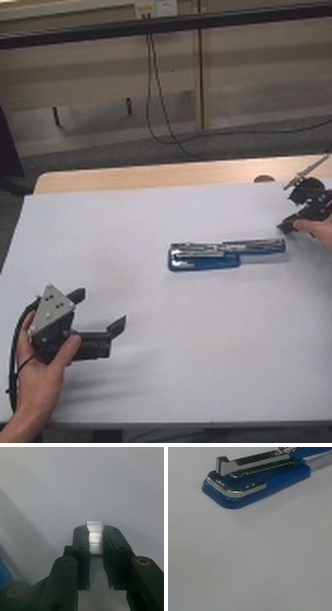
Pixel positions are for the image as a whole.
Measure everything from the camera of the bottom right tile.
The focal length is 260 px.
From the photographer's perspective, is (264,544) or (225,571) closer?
(225,571)

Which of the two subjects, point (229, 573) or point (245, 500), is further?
point (245, 500)

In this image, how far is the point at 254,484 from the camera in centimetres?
26.9

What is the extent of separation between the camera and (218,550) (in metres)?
0.210

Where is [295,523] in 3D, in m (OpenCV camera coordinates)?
(0.042, -0.005, 0.253)

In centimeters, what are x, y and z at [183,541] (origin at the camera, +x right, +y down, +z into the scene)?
(-5.7, 1.0, 21.3)

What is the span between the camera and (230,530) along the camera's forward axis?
0.761ft

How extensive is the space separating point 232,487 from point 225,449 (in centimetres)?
13.4

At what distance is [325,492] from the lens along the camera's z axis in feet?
1.005

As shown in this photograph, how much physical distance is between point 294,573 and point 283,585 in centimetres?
1.7

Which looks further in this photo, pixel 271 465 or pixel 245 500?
pixel 271 465

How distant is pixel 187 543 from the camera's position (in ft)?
0.692

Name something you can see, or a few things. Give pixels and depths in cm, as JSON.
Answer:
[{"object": "stapler", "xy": [267, 470], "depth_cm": 29.2}]

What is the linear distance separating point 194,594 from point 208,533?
0.219 feet

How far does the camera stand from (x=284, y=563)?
0.687 ft

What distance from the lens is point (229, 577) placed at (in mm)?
189

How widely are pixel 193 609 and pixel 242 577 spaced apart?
0.045 meters

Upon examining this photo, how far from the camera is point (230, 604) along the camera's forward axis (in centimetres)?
17.1
